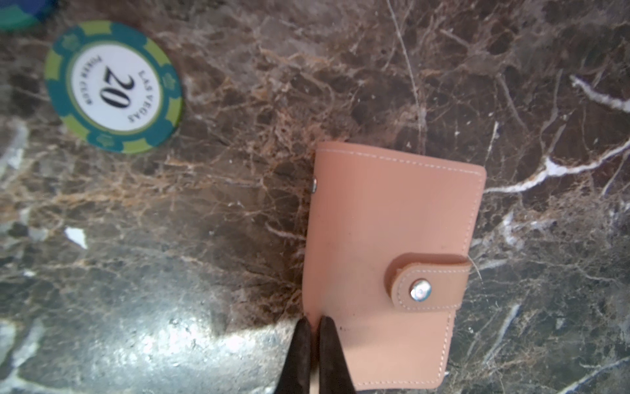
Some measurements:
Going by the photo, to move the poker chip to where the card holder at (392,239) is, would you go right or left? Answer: right
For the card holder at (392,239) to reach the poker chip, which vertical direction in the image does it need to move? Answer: up
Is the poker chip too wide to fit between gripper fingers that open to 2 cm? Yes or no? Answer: yes
